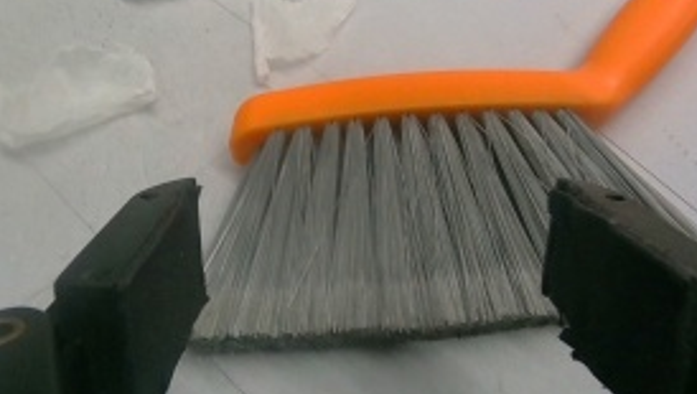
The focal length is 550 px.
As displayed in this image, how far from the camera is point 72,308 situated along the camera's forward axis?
6.5cm

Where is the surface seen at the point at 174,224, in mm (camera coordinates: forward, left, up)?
(82, 26, -4)

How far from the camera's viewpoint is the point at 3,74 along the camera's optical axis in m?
0.186

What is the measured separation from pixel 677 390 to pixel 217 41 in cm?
17.5

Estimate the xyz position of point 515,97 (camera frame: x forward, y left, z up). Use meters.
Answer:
(0.169, -0.050, 0.030)

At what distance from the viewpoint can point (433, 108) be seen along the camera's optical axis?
0.550 feet

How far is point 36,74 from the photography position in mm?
186

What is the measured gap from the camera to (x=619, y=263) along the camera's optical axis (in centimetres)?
8.0

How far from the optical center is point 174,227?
3.23 inches

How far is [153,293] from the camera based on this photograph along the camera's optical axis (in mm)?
74

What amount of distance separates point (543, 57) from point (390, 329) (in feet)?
0.403

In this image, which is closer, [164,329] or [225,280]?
[164,329]

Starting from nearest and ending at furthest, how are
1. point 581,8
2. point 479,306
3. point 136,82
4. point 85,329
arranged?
point 85,329, point 479,306, point 136,82, point 581,8

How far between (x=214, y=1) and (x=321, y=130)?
8.2 centimetres

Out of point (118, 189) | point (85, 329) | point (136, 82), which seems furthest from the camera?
point (136, 82)

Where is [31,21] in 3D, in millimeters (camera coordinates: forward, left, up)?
(200, 119, 66)

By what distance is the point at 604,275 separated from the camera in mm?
83

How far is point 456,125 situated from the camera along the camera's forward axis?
0.169m

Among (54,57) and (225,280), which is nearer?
(225,280)

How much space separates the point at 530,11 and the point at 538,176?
0.089 metres

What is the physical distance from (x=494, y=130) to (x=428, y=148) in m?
0.021

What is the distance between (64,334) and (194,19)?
0.538 feet
